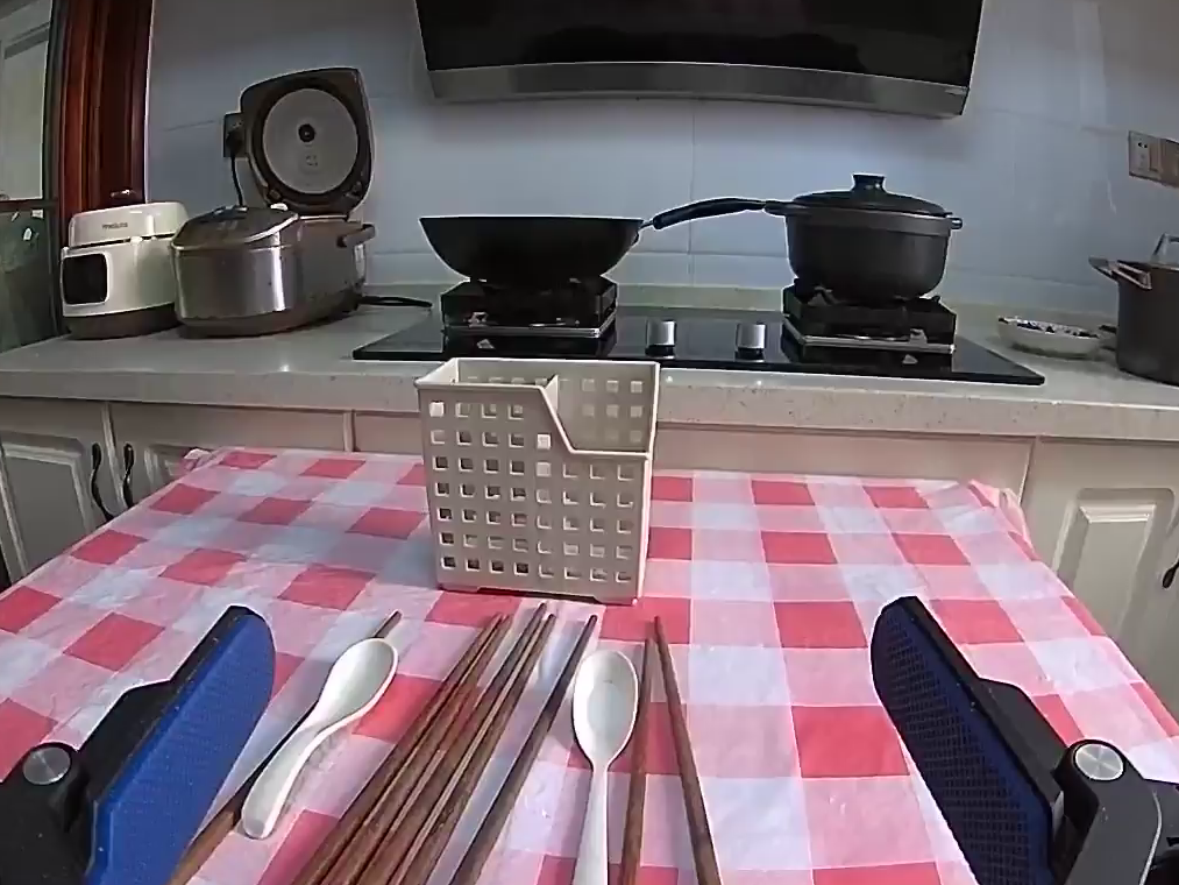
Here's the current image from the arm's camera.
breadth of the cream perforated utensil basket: 14.6 cm
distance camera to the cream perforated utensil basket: 45.0 cm
